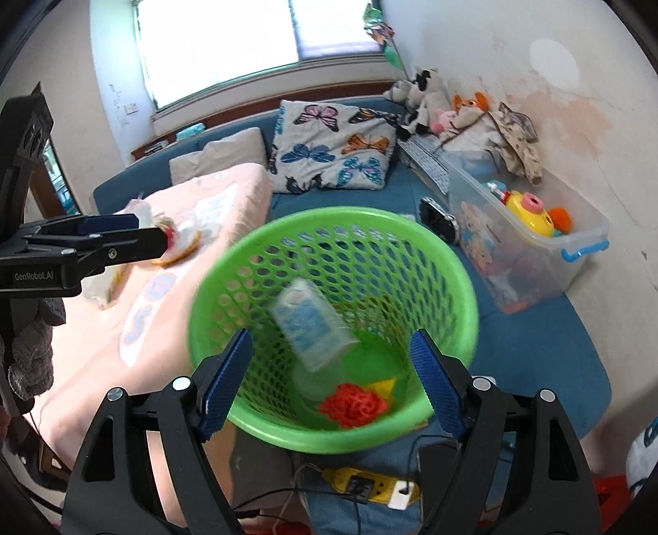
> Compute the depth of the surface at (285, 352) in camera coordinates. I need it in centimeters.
It's roughly 35.6 centimeters from the lens.
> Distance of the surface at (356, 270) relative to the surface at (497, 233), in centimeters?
Approximately 34.7 centimeters.
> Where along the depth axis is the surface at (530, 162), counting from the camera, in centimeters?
Estimated at 49.0 centimeters.
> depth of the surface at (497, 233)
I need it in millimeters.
Roughly 460 millimeters from the viewpoint.
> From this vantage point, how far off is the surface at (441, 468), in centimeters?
28.5 centimeters from the camera.
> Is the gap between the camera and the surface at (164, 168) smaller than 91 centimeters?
no
